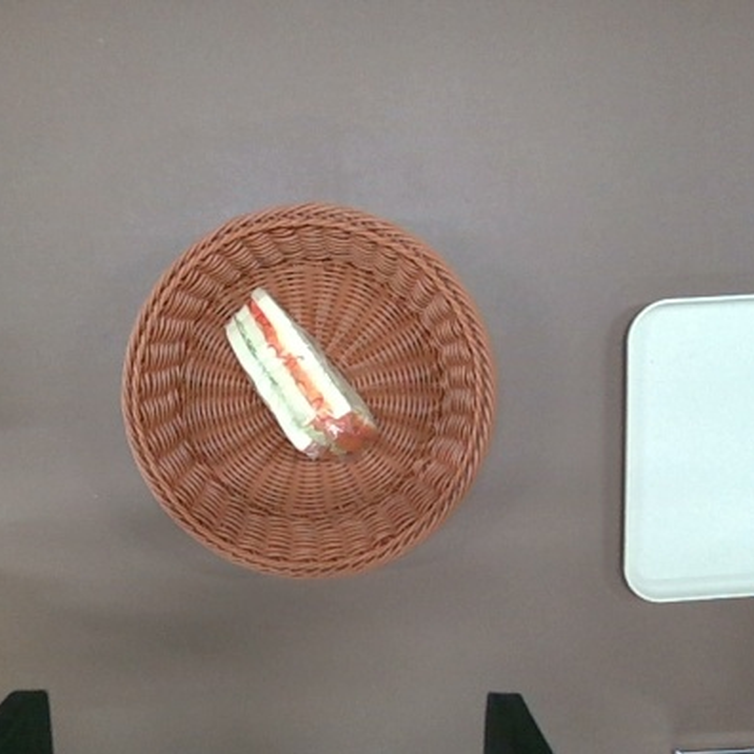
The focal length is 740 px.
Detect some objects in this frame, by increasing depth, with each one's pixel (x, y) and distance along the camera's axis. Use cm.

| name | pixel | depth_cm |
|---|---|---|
| wrapped sandwich | [315, 408] | 51.7 |
| brown wicker basket | [377, 299] | 60.6 |

